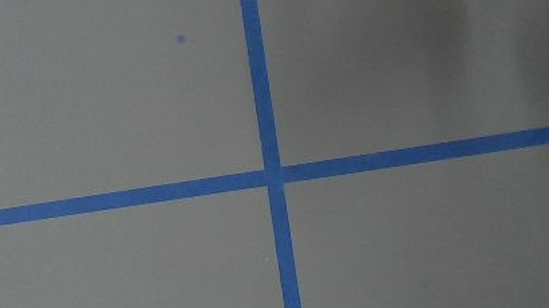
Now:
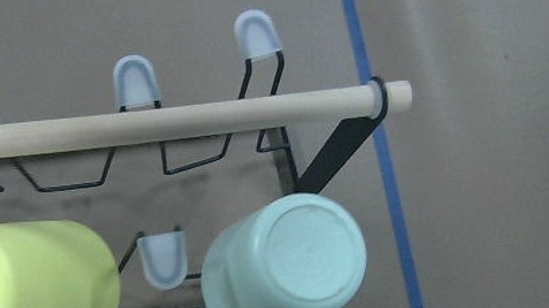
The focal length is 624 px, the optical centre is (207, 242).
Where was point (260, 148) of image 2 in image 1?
out of view
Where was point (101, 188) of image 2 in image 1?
out of view
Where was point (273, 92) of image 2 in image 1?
out of view
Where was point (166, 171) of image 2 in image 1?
out of view
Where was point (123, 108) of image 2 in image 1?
out of view
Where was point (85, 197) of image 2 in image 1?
out of view
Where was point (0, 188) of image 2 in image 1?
out of view
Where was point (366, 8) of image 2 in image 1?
out of view
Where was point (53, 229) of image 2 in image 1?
out of view
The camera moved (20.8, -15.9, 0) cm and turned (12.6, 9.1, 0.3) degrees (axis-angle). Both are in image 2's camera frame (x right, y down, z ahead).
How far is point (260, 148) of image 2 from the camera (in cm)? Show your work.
In image 1: out of view, so can't triangulate
Depth by eye ≈ 45.5 cm
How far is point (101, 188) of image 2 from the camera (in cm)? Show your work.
In image 1: out of view, so can't triangulate
Depth by eye ≈ 44.7 cm
